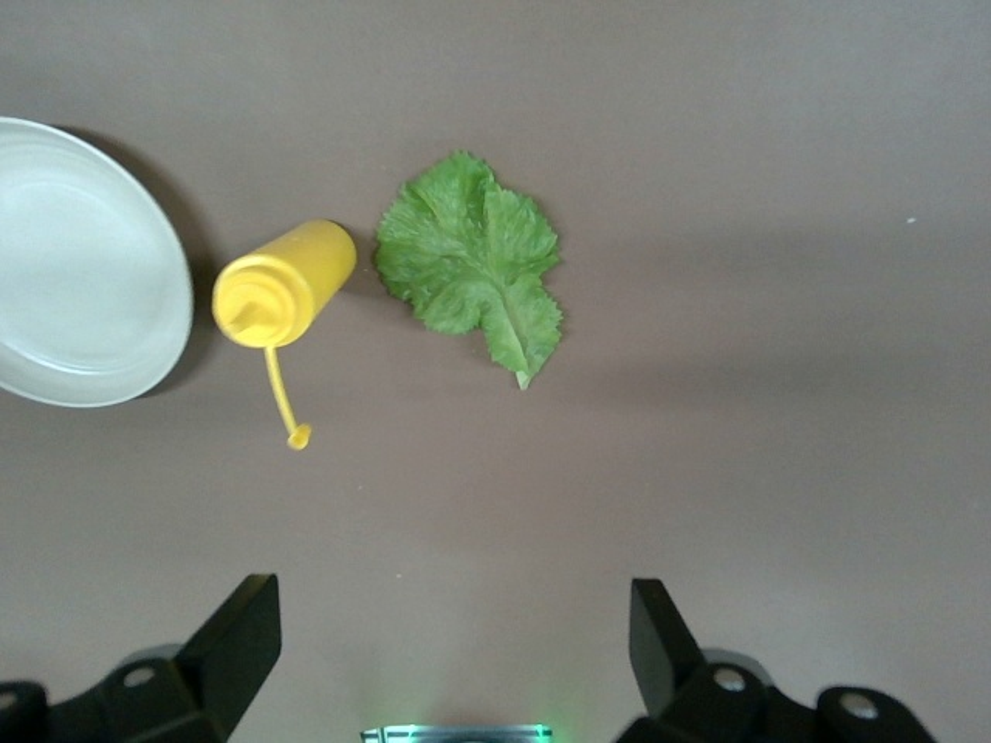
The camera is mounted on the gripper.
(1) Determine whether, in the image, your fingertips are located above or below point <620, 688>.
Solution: The fingertips appear above point <620, 688> in the image.
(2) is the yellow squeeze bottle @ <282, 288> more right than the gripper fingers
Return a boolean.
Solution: false
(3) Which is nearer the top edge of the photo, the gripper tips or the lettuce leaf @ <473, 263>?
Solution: The lettuce leaf @ <473, 263> is closer to the top edge than the gripper tips.
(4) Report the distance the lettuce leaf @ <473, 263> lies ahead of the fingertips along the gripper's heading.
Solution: 26.1 cm forward.
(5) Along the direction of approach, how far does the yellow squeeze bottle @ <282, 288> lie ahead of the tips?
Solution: Estimated 13.1 cm.
